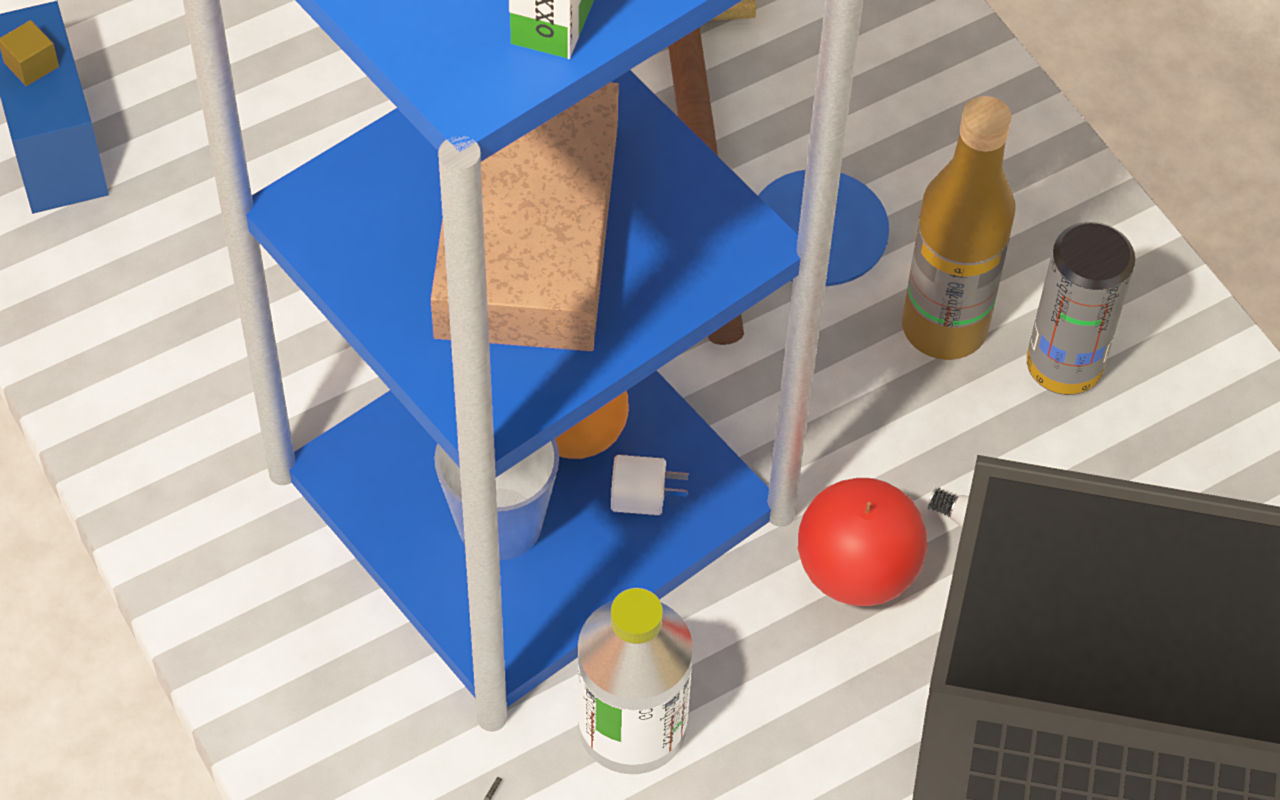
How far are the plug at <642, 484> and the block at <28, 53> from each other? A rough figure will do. My estimate is 0.5 m.
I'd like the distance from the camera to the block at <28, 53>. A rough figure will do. It's 1.9 m away.
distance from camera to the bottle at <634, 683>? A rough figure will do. The camera is 1.6 m from the bottle at <634, 683>.
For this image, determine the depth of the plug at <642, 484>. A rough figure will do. 1.8 m, roughly.
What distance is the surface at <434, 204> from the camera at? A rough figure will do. Somewhere near 1.6 m.
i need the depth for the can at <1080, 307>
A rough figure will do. It's about 1.8 m away.
